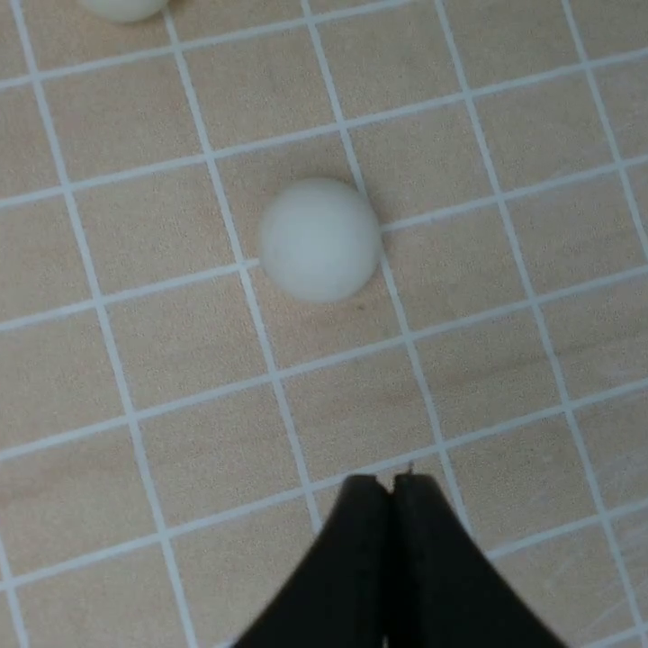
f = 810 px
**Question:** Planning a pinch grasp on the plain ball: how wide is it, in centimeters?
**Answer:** 3.9

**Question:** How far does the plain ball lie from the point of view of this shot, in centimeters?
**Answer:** 24.7

